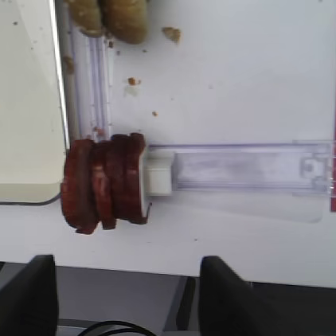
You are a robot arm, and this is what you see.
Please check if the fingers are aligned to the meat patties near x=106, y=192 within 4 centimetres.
yes
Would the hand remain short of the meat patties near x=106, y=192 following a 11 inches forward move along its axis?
no
